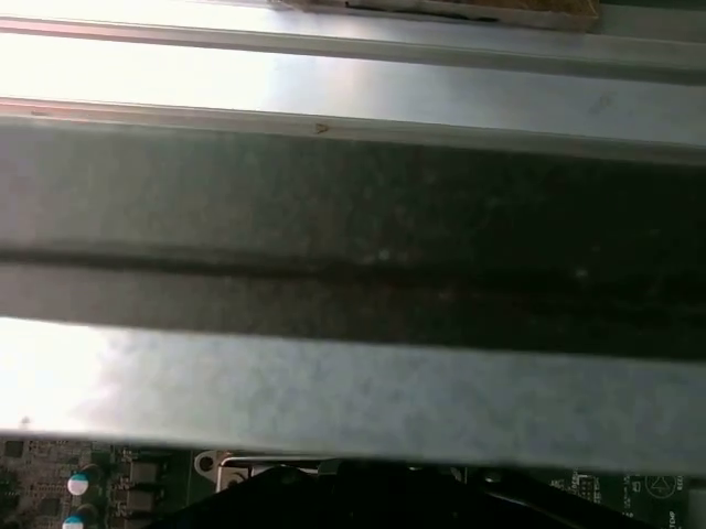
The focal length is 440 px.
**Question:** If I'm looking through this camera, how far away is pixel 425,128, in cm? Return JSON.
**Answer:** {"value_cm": 20.6}

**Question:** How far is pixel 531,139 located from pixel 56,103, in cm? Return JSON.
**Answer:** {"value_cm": 22.3}

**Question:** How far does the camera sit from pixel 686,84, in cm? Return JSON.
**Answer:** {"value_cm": 21.0}

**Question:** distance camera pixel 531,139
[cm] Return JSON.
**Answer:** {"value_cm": 20.6}

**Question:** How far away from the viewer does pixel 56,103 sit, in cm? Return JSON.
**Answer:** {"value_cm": 20.2}

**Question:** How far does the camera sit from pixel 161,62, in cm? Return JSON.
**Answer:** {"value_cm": 20.5}

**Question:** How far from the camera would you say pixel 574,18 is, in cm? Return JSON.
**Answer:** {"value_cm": 20.5}

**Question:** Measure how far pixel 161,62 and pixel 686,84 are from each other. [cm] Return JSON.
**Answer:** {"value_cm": 25.2}

